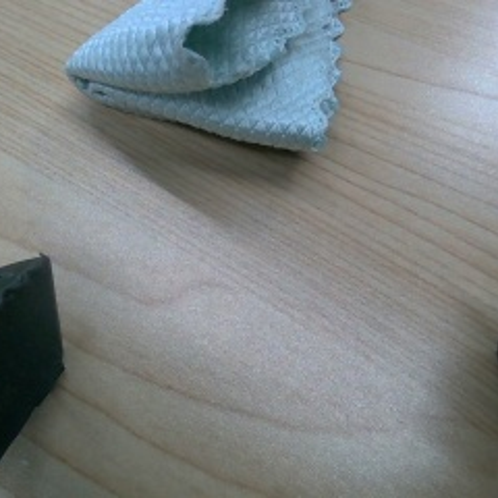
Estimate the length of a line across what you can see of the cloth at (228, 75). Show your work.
Physical span ≈ 6.8 cm
Edge pixels: (69, 75), (339, 75)
Span in pixels = 339 - 69 = 270 px
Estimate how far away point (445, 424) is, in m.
0.085
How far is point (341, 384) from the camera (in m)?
0.089
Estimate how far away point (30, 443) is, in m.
0.085
